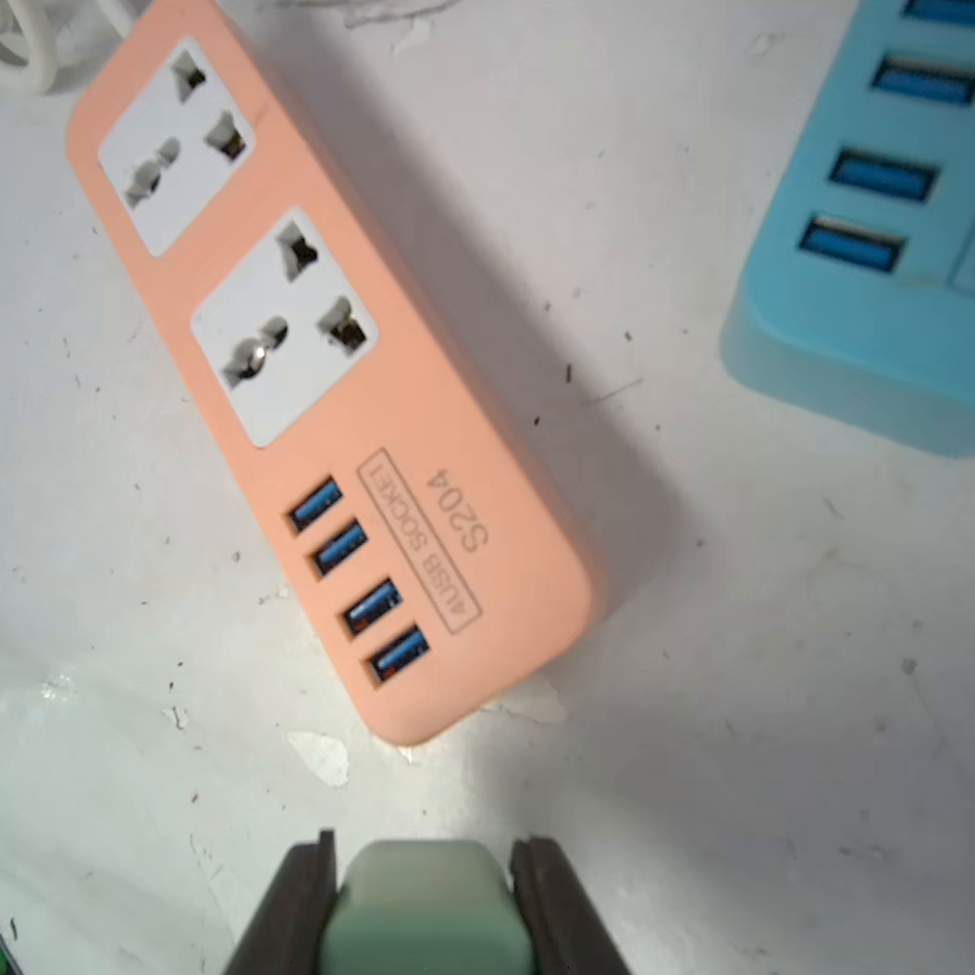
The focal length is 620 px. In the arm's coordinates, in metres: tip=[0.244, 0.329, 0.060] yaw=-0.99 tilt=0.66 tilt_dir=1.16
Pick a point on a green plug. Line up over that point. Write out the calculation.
Green plug: at (431, 940)
Spot straight below the gripper: (424, 878)
Offset right in the image: about 0.010 m
Offset up in the image: about 0.004 m
Image right, in the arm's axes = (cos(yaw), sin(yaw)) = (cos(-0.99), sin(-0.99)) = (0.549, -0.836)
Image up, in the arm's axes = (-sin(yaw), cos(yaw)) = (0.836, 0.549)
Move = offset right * image right + offset up * image up = 0.010 * (0.549, -0.836) + 0.004 * (0.836, 0.549) = (0.009, -0.006) m
Target = tip + move = (0.244, 0.329) + (0.009, -0.006) = (0.253, 0.323) m
Distance to move = sqrt(0.009^2 + (-0.006)^2) = 0.011 m
Already lined up (within 0.02 m)? 0.011 < 0.02, so yes
